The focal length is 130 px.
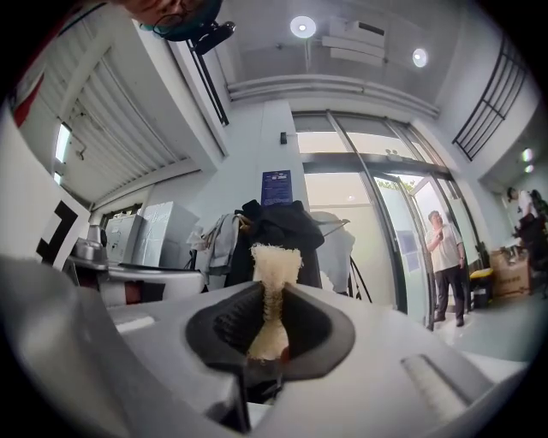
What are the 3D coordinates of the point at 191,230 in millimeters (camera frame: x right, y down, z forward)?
(-810, 116, 1105)

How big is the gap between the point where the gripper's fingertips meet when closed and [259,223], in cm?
49.7

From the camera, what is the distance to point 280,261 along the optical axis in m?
0.101

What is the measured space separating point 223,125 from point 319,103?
236.5cm

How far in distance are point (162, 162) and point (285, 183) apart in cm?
201.0

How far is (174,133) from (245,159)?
873 millimetres

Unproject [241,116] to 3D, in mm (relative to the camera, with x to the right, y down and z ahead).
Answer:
(-707, -2073, 2172)

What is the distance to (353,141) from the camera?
6.647ft

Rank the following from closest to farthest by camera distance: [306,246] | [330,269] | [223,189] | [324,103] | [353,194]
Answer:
1. [306,246]
2. [330,269]
3. [223,189]
4. [353,194]
5. [324,103]

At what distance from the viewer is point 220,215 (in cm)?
121.3

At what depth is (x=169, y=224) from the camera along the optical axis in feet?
2.783

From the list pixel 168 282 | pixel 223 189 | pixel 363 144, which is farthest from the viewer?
pixel 363 144

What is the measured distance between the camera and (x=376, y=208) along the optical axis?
142.3 centimetres

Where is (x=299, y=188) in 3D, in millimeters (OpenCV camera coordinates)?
(227, -290, 1219)

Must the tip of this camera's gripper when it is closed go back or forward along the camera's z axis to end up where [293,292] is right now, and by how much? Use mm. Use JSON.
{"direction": "back", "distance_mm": 20}

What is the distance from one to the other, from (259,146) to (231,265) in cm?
156.9

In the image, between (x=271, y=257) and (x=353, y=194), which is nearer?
(x=271, y=257)

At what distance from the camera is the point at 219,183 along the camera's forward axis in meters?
1.413

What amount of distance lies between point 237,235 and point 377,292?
146.6cm

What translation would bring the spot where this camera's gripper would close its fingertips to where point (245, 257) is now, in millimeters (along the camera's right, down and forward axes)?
(-143, 142, 504)

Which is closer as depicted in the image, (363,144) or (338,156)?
(338,156)

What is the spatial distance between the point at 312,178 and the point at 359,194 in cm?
70.2

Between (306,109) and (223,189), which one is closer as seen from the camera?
(223,189)

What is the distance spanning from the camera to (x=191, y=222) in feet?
3.658

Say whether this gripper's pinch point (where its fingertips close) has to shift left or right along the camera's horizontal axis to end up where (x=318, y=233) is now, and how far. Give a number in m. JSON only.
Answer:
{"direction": "right", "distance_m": 0.211}

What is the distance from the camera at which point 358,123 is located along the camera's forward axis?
236.5cm

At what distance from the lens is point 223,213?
1.216 metres
